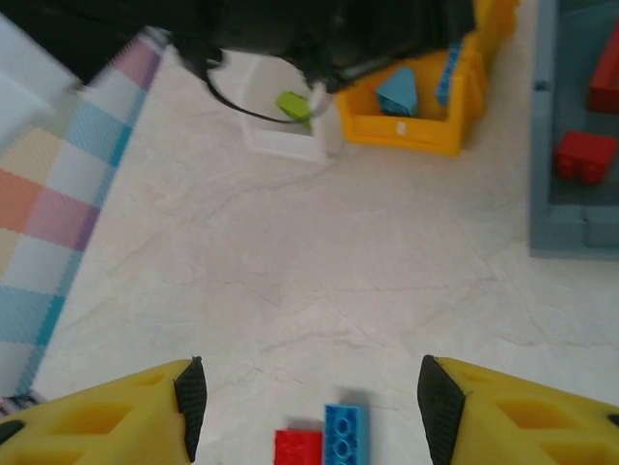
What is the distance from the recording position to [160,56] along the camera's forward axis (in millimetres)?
803

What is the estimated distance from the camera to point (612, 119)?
0.297m

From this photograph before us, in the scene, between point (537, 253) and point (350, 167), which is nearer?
point (537, 253)

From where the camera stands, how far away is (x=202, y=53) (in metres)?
0.189

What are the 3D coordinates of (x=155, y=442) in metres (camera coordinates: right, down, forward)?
(-0.027, 0.037, 0.066)

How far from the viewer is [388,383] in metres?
0.319

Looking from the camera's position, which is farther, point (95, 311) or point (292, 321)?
point (95, 311)

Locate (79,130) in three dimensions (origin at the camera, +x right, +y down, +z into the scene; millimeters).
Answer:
(-417, -184, 680)

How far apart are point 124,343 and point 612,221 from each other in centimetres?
53.7

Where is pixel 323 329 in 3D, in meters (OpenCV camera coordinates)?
(0.014, 0.093, 0.366)

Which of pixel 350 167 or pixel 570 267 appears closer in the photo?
pixel 570 267

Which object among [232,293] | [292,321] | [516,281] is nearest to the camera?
[516,281]

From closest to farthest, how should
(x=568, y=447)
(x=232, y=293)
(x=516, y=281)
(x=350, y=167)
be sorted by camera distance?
(x=568, y=447) < (x=516, y=281) < (x=350, y=167) < (x=232, y=293)

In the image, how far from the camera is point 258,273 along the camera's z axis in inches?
16.90

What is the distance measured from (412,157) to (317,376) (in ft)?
0.751

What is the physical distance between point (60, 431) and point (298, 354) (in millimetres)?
322

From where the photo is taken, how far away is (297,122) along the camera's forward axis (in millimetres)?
464

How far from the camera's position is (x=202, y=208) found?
1.698 feet

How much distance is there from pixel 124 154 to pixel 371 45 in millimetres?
575

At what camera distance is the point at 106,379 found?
504 mm

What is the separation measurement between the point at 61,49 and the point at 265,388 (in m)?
0.329

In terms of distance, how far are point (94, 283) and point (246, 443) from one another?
0.378 m

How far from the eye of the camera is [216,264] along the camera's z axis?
0.468 m
